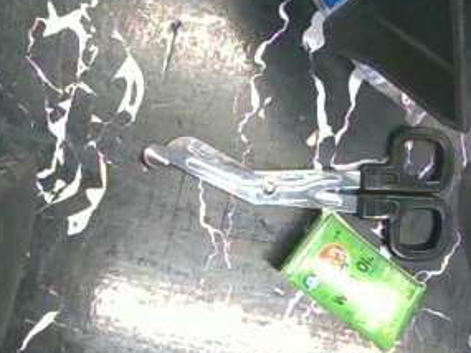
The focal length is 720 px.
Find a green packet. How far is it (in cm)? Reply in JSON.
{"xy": [337, 269], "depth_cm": 30.3}
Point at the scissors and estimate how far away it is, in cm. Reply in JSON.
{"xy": [382, 192], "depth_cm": 33.0}
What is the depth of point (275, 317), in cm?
31.7
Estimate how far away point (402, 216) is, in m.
0.331
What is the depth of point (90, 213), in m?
0.299
